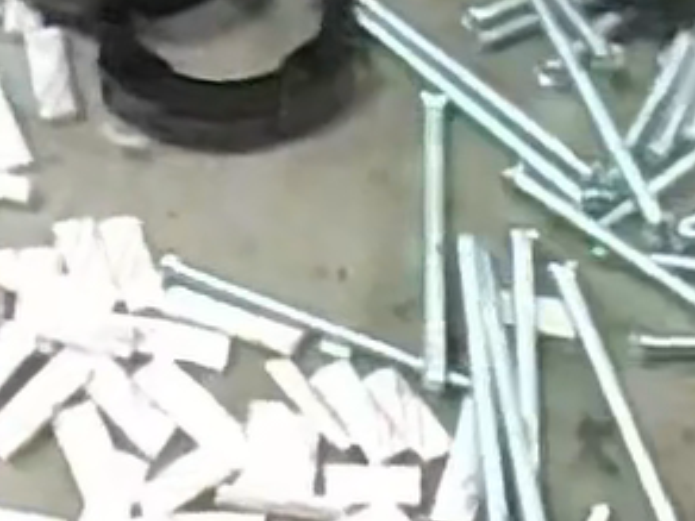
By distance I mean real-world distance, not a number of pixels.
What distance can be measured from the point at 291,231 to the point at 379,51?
0.044 metres

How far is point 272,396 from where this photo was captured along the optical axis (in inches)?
10.85

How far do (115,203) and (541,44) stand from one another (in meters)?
0.088

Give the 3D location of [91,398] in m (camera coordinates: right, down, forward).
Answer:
(-0.043, 0.023, 0.275)

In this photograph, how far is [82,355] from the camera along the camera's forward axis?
278 millimetres

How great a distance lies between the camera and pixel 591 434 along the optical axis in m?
0.275

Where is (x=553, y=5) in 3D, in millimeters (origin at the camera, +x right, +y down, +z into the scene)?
(40, -49, 315)

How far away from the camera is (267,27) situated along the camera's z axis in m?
0.323

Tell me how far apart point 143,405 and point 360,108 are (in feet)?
0.245

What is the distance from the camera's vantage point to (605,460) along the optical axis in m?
0.273

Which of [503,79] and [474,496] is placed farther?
[503,79]

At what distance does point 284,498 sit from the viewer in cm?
26.5

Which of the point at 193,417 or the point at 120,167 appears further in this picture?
the point at 120,167

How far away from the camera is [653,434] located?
0.905ft

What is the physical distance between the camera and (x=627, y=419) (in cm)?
27.6

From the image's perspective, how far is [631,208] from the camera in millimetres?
294

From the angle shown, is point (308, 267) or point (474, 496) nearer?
point (474, 496)

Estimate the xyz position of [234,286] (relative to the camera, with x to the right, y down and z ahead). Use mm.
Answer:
(-20, 5, 288)

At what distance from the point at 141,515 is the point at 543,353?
0.074m

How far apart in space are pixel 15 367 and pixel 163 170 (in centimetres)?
5.0

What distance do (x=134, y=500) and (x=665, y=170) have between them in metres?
0.112
